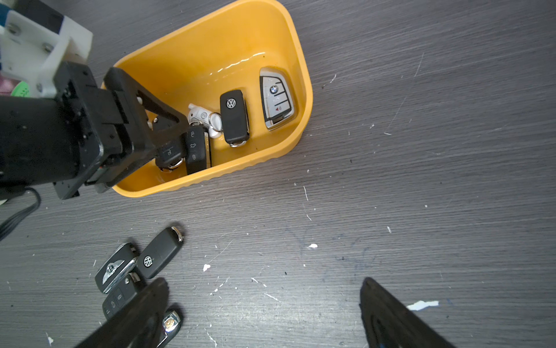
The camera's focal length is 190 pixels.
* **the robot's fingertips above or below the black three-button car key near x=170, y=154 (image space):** Below.
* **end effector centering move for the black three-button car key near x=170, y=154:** 12.5 centimetres to the left, then 0.2 centimetres up.
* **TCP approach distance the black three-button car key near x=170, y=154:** 16.3 centimetres.
